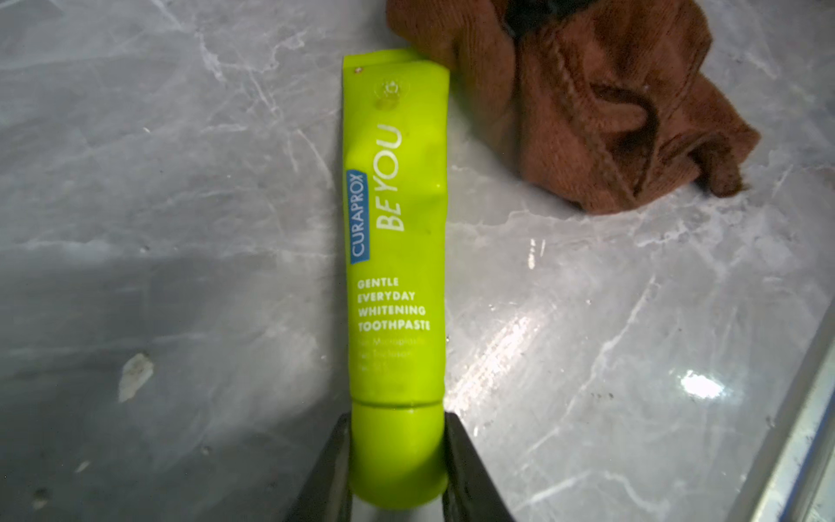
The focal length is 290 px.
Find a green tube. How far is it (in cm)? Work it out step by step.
Pixel: (395, 270)
Edges: (346, 279), (444, 279)
Span in the image = 444 - 346 = 98 px
True span ≈ 3.3 cm
Distance from the camera = focal length · true span / span in the image = 290 · 3.3 / 98 = 9.8 cm
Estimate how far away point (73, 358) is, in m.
0.091
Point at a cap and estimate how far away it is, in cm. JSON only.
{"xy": [397, 451], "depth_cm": 8.2}
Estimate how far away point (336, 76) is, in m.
0.124
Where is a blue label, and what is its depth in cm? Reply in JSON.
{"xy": [359, 216], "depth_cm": 9.7}
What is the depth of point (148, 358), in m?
0.094
